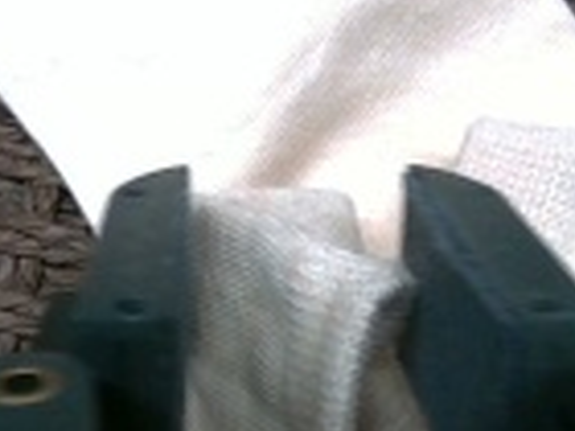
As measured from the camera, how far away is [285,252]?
8.6cm

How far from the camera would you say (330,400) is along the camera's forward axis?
79 mm

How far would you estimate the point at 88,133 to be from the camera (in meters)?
0.135

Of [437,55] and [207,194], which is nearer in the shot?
[207,194]

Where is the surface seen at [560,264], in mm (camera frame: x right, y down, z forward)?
(24, 4, 80)

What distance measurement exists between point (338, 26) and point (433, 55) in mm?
16

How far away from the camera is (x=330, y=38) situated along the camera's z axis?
0.429 feet

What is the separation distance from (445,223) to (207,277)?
25 mm

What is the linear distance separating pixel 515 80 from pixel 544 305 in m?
0.071

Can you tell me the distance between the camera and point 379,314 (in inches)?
3.21

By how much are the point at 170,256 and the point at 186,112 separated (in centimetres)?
5.4

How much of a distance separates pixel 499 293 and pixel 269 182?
0.063 meters

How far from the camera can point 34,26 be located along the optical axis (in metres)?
0.135

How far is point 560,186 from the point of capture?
0.119m

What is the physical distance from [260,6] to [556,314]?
0.074 m

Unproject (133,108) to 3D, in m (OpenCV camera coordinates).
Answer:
(-0.024, -0.016, 0.134)

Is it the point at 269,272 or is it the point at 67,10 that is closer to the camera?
the point at 269,272

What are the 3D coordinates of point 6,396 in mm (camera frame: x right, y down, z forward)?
(-22, 14, 68)

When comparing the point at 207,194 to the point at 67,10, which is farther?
the point at 67,10

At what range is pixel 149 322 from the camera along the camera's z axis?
72 mm

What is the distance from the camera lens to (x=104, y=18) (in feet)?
0.436
